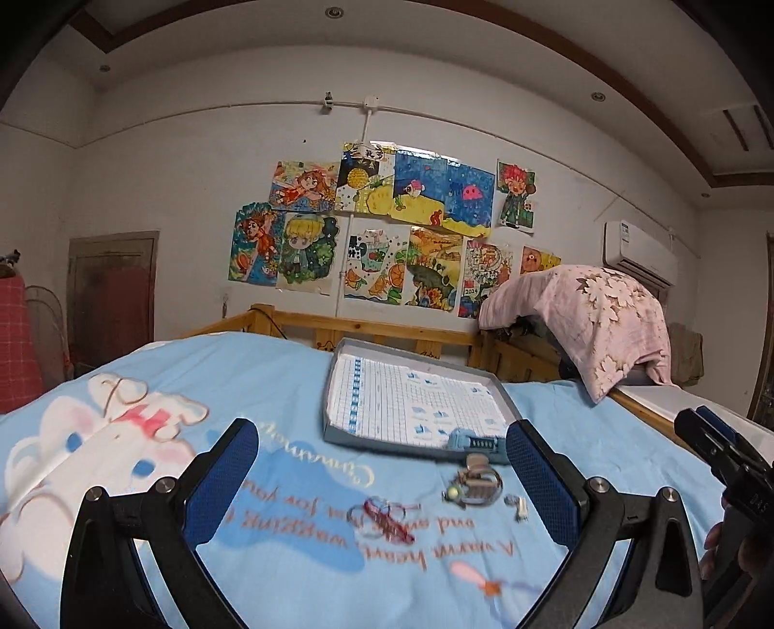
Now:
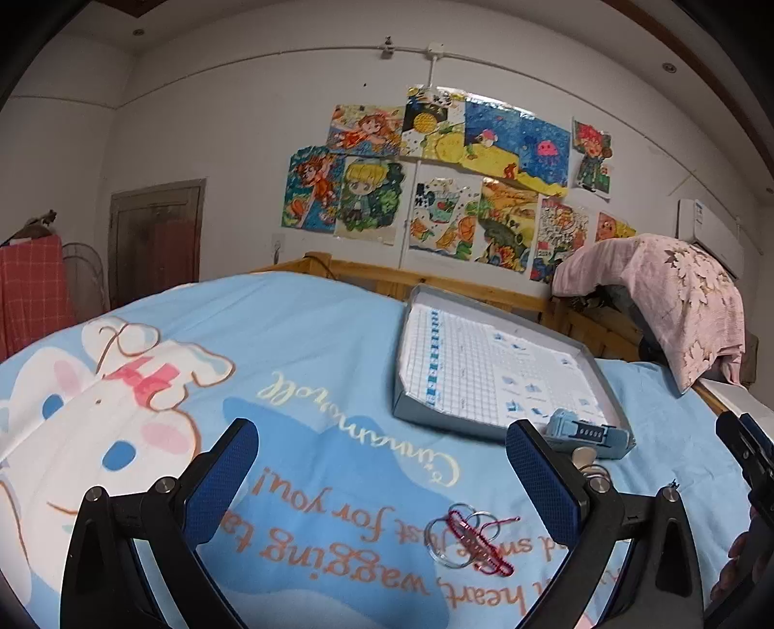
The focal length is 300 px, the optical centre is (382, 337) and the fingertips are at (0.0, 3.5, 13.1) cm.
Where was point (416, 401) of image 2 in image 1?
[340, 430]
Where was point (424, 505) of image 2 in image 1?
[347, 497]
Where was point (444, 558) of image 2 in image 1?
[363, 531]
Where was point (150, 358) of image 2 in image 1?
[146, 405]
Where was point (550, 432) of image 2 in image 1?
[450, 446]
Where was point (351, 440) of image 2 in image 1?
[294, 458]
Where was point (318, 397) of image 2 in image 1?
[268, 429]
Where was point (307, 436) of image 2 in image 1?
[263, 455]
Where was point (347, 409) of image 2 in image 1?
[290, 436]
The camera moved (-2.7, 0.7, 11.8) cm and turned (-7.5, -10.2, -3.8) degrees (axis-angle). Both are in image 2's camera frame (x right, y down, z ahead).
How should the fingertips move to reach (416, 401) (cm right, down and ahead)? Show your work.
Match in image 1: (340, 430)
Lens distortion: too large to triangulate
Depth by eye: about 27.3 cm
Right of the camera: about 3.1 cm
Down from the camera: about 6.0 cm
Offset = (right, down, depth) - fingertips = (3.1, 6.0, 27.3) - (0.0, 3.5, 13.1) = (3.1, 2.5, 14.2) cm
Between the fingers? no
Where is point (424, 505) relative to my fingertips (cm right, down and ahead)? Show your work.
Match in image 1: (347, 497)
Lens distortion: large, but it mostly cancels out here
Without the rotation = (347, 497) rotated by (7.5, 10.2, 3.8) degrees = (392, 448)
Disparity in y = 448 - 505 = -57 px
Pixels from centre = 448 - 337 = 111 px
Depth = (focal length * move down - pixels from centre * move ahead) / disparity = (300 * 0.7 - 111 * 11.8) / (-57) = (210 - 1309.8) / (-57) = -1099.8 / (-57) = 19.3 cm
Right of the camera: about 3.0 cm
Down from the camera: about 12.3 cm
Offset = (right, down, depth) - fingertips = (3.0, 12.3, 19.3) - (0.0, 3.5, 13.1) = (3.0, 8.8, 6.2) cm
Between the fingers? no
